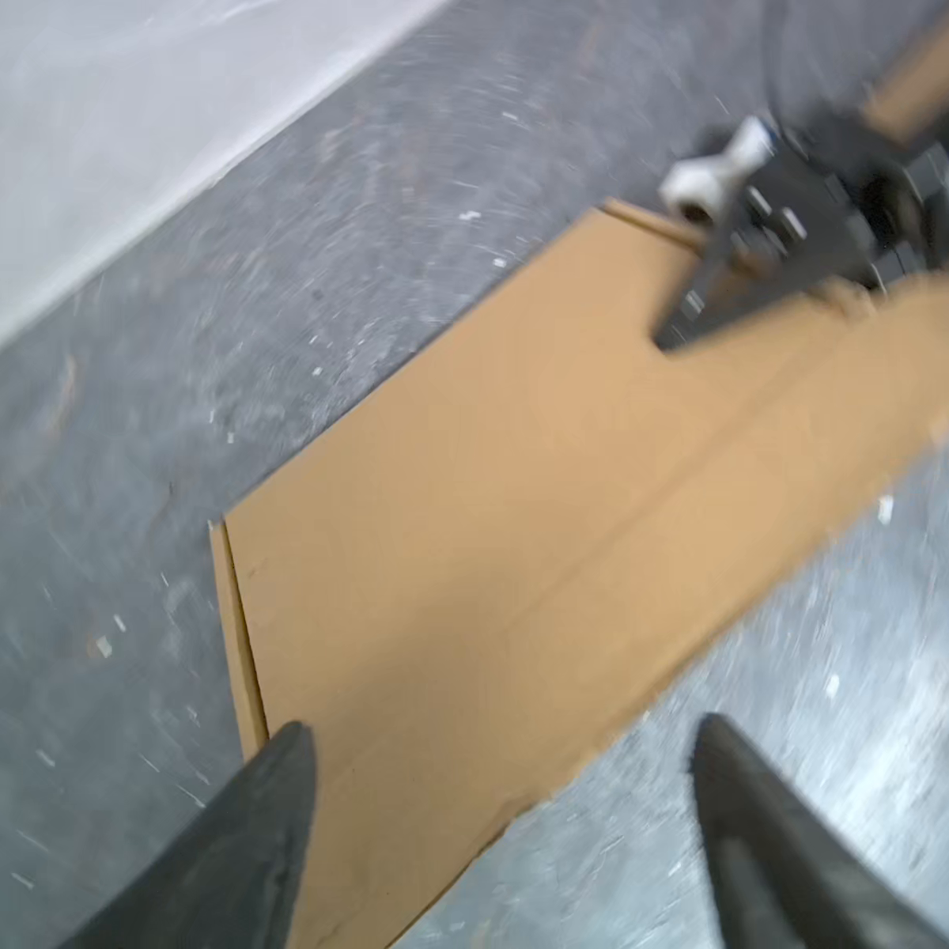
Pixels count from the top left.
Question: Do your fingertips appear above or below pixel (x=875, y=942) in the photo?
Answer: The fingertips appear above pixel (x=875, y=942) in the photo.

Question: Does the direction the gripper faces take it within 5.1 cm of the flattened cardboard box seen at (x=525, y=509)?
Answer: Yes

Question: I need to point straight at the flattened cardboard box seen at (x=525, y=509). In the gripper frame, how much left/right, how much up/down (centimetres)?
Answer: It's 1.1 cm to the right and 2.7 cm down.

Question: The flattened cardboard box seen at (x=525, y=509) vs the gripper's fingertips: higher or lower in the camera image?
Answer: The flattened cardboard box seen at (x=525, y=509) is higher in the camera image.

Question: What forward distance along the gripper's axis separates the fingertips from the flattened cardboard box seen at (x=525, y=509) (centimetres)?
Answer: The flattened cardboard box seen at (x=525, y=509): 11.8 cm.

